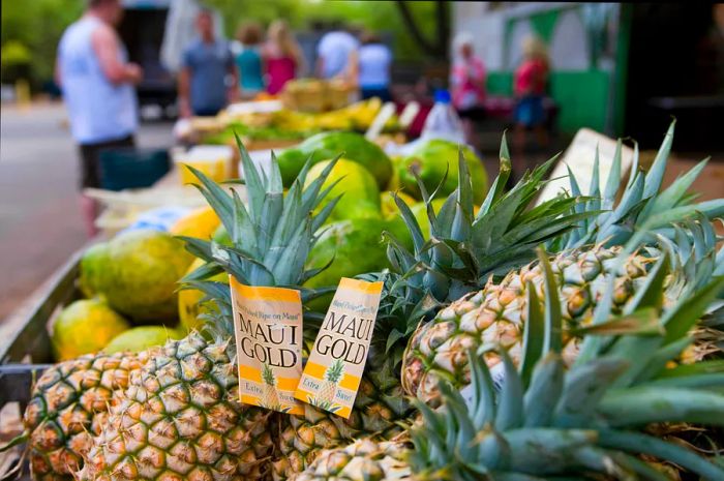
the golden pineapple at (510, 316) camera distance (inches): 28.7
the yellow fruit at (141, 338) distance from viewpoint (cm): 102.8
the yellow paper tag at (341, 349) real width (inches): 1.6
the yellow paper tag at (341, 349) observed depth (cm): 79.3
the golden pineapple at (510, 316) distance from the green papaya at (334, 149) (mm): 442
